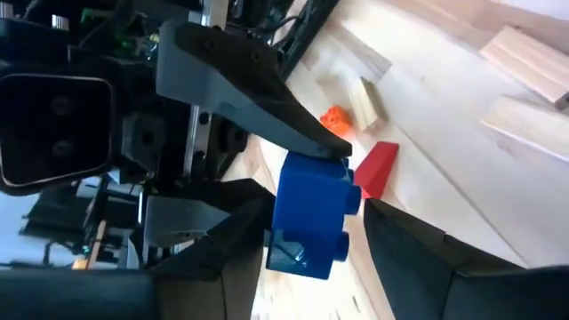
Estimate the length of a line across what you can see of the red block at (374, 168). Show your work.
True size ≈ 3.0 cm
Edge pixels: (361, 163), (389, 174)
Size in the image = √((389 - 361)² + (174 - 163)²) = 30 px
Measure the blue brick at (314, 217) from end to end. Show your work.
True size ≈ 3.9 cm
Edge pixels: (305, 275), (324, 160)
Size in the image = √((324 - 305)² + (275 - 160)²) = 117 px
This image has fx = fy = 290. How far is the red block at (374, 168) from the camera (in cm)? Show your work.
Distance = focal length · true size / size in the image = 290 · 3.0 / 30 = 29.0 cm
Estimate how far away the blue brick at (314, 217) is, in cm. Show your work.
Distance = focal length · true size / size in the image = 290 · 3.9 / 117 = 9.7 cm
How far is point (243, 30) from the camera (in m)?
0.16
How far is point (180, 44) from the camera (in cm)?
10.8
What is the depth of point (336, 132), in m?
0.36
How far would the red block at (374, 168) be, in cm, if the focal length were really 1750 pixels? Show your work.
Distance = focal length · true size / size in the image = 1750 · 3.0 / 30 = 175.0 cm
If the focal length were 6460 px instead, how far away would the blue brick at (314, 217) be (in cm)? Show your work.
Distance = focal length · true size / size in the image = 6460 · 3.9 / 117 = 215.3 cm
